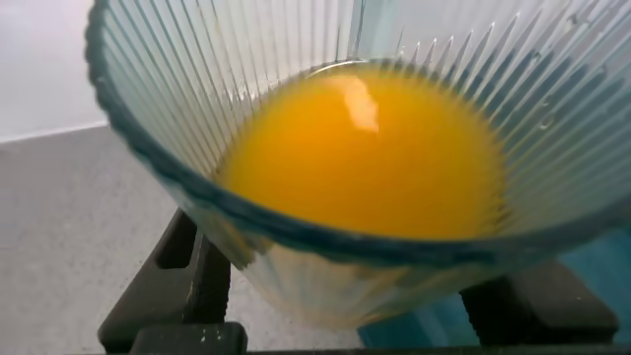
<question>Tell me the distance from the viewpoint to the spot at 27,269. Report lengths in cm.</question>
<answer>44 centimetres</answer>
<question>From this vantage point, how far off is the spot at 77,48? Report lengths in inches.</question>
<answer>17 inches</answer>
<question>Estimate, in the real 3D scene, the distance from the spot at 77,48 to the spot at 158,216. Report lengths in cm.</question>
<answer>25 centimetres</answer>
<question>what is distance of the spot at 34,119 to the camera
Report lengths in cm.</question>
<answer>58 centimetres</answer>
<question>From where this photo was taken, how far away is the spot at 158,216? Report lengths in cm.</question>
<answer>40 centimetres</answer>
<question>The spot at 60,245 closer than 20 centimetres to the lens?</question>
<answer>No</answer>
